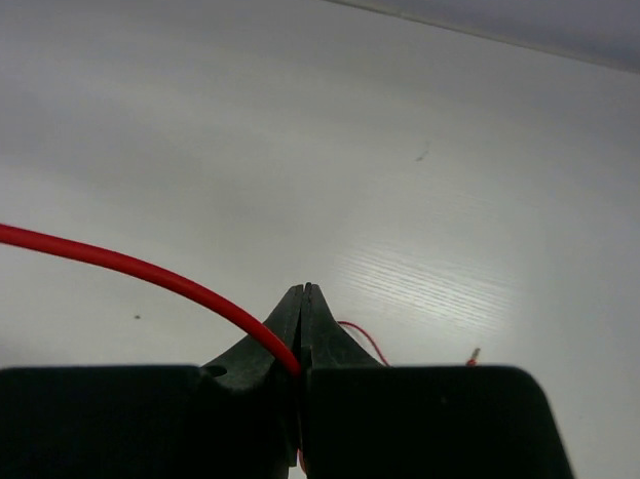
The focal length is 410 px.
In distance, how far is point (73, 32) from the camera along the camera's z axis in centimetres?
51.9

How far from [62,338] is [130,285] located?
0.084 metres

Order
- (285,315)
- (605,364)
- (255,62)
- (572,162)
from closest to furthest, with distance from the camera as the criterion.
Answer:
(285,315) < (605,364) < (572,162) < (255,62)

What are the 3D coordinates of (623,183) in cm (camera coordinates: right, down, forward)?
(33.9, -6.3, 45.0)

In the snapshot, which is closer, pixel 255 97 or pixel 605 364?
pixel 605 364

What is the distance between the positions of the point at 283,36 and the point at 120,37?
0.208 metres

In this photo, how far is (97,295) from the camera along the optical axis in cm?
41.7

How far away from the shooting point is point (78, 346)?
402mm

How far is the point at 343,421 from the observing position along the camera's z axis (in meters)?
0.031

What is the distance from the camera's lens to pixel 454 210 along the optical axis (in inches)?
17.40

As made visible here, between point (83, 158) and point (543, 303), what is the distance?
528 millimetres

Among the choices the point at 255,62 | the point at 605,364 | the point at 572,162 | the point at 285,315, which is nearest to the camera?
the point at 285,315

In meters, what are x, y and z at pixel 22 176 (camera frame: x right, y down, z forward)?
(-0.340, -0.072, 0.458)

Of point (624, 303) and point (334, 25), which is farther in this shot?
point (334, 25)

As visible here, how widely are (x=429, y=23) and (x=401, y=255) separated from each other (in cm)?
32.5

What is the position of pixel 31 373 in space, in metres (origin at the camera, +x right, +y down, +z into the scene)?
(-0.024, 0.011, 0.034)

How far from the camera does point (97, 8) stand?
0.530m

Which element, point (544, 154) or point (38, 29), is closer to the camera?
point (544, 154)

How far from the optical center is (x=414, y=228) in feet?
1.432

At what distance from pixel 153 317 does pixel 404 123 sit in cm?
34.9

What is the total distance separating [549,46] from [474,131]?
16.9 cm

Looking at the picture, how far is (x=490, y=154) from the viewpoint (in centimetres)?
46.2

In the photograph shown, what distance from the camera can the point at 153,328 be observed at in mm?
407
